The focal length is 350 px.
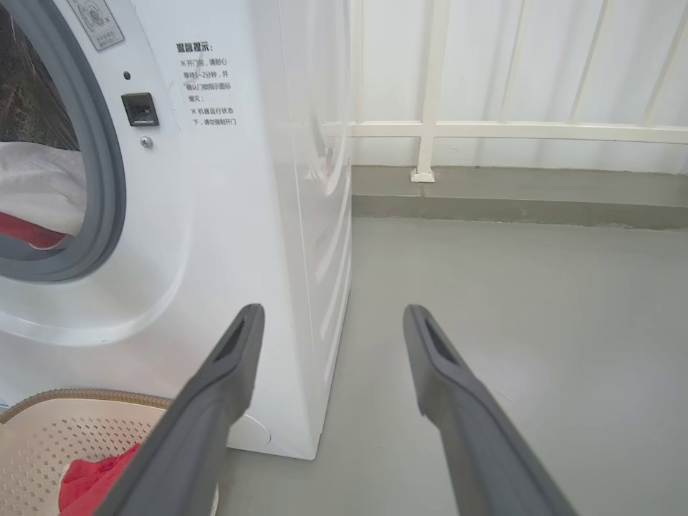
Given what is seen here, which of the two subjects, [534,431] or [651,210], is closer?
[534,431]

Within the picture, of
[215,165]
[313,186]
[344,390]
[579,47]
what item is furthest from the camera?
[579,47]

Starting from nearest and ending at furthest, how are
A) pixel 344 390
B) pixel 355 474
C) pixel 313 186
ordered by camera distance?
pixel 313 186
pixel 355 474
pixel 344 390

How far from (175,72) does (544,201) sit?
1010 mm

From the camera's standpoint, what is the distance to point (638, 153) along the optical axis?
1.080 metres

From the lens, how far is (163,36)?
18.6 cm

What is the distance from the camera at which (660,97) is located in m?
0.925

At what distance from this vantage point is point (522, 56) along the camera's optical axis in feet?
3.026

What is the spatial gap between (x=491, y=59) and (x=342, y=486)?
102.8 cm

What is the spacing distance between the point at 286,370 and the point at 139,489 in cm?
29.9

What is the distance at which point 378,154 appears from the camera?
1094mm

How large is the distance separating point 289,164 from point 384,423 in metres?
0.422

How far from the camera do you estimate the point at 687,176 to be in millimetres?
1083

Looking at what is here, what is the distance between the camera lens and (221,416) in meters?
0.066

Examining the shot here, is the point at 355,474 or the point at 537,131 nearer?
the point at 355,474

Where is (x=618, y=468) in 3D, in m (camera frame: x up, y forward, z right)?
(-0.274, 0.458, 0.357)

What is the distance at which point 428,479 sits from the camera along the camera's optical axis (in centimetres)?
45.1

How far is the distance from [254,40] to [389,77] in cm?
87.3

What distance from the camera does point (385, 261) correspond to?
855 millimetres

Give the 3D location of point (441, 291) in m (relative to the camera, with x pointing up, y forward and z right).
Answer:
(-0.074, 0.774, 0.213)

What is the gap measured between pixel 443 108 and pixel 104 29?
957 mm

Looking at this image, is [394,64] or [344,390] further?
[394,64]

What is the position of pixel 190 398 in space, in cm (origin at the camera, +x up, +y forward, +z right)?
(-2.7, 6.4, -2.9)
